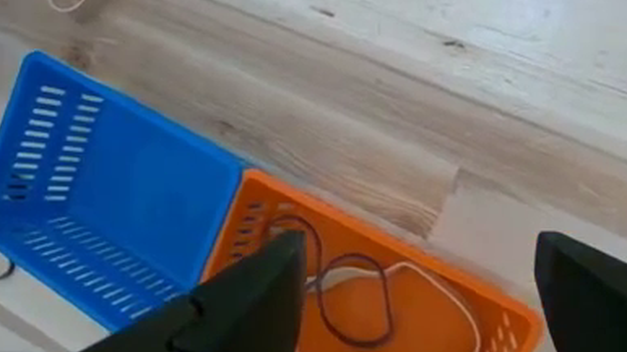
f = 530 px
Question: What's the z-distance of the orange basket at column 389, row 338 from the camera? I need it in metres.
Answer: about 0.29 m

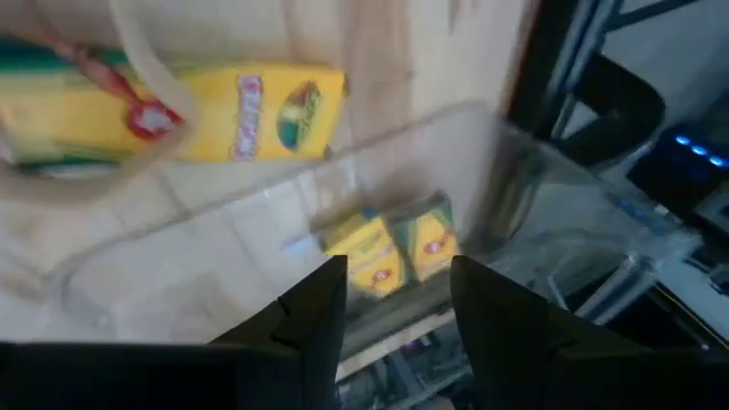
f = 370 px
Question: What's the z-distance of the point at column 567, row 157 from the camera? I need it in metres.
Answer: about 0.22 m

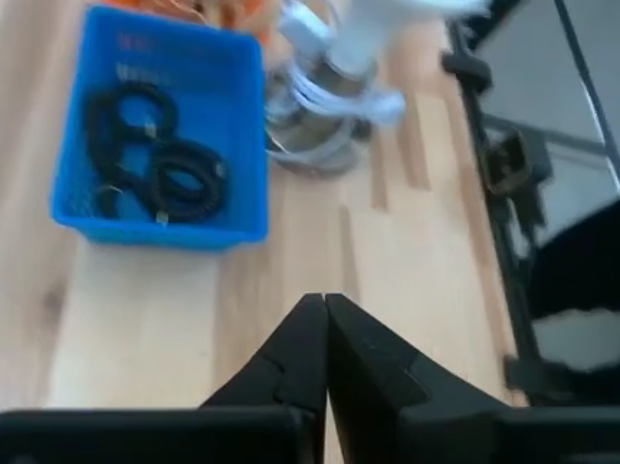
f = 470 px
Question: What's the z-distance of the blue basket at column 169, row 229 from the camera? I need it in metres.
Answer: about 0.24 m

